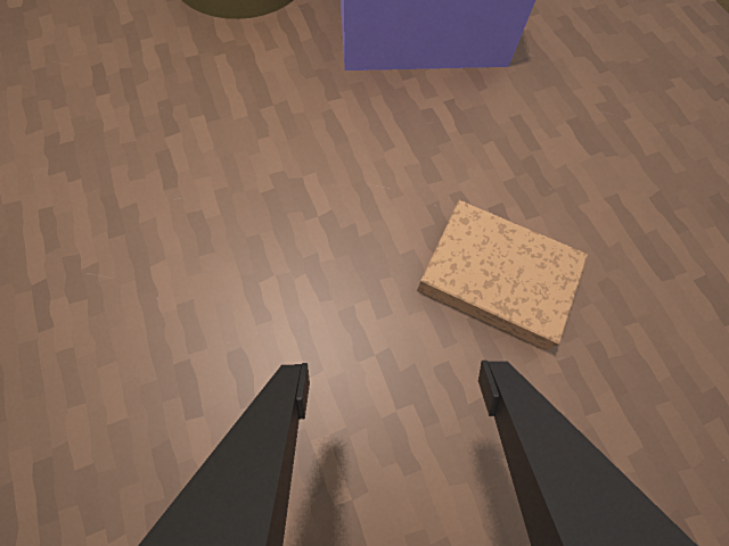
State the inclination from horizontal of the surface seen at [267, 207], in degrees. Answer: 0
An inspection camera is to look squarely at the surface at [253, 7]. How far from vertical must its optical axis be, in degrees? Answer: 90
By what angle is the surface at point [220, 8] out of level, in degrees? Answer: 90
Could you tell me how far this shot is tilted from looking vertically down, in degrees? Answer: 22
